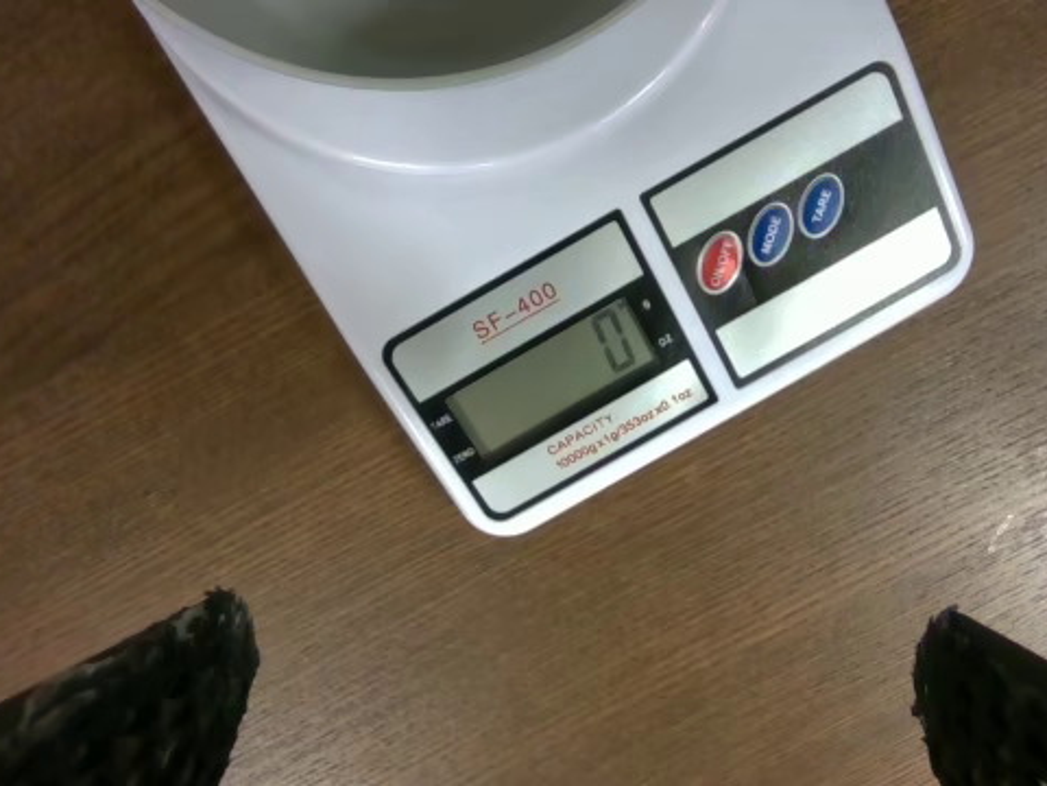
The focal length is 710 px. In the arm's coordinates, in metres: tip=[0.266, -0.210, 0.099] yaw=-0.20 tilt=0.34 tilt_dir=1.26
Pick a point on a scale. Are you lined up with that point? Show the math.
Scale: pixel (609, 197)
Spot straight below the gripper: (581, 481)
Gap right in the picture ~ 0.007 m
Gap up in the picture ~ 0.072 m
Picture right, in the arm's axes = (cos(yaw), sin(yaw)) = (cos(-0.20), sin(-0.20)) = (0.980, -0.199)
Picture up, in the arm's axes = (-sin(yaw), cos(yaw)) = (0.199, 0.980)
Move = gap right * picture right + gap up * picture up = 0.007 * (0.980, -0.199) + 0.072 * (0.199, 0.980) = (0.021, 0.069) m
Goal = tip + move = (0.266, -0.210) + (0.021, 0.069) = (0.287, -0.141) m
Distance to move = sqrt(0.021**2 + 0.069**2) = 0.072 m
Lined up (within 0.02 m)? 0.072 >= 0.02, so no
